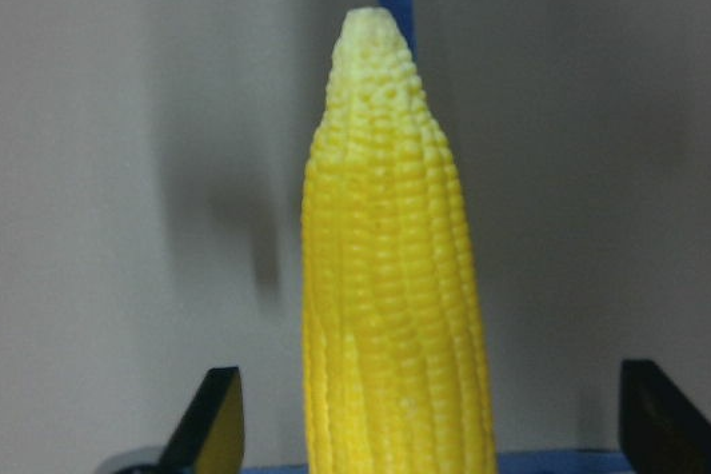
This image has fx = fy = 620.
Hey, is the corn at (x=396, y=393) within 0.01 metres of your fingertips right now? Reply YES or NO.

NO

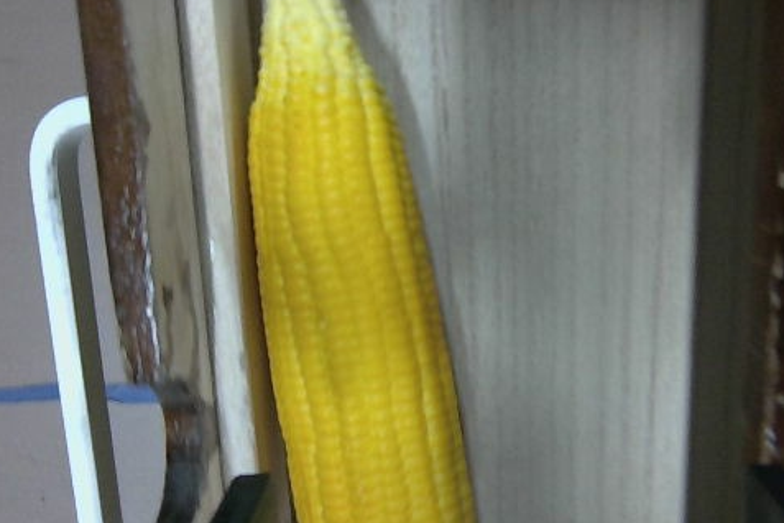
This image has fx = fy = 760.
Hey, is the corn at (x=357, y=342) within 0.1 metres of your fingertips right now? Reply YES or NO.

YES

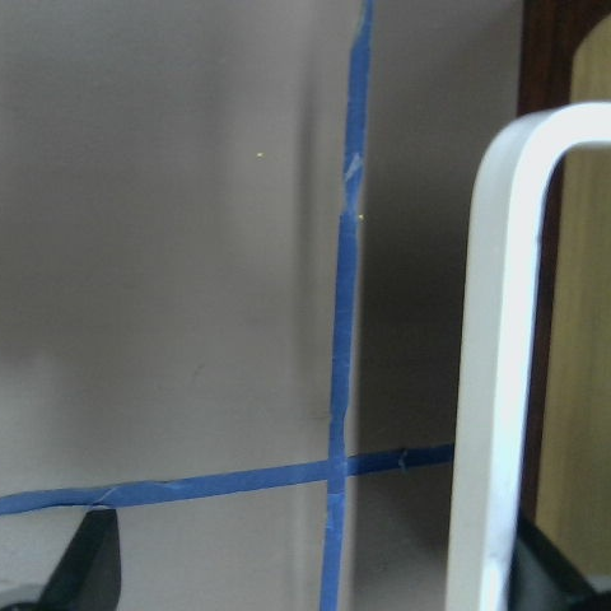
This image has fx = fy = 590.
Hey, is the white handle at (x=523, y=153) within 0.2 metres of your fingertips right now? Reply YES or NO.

YES

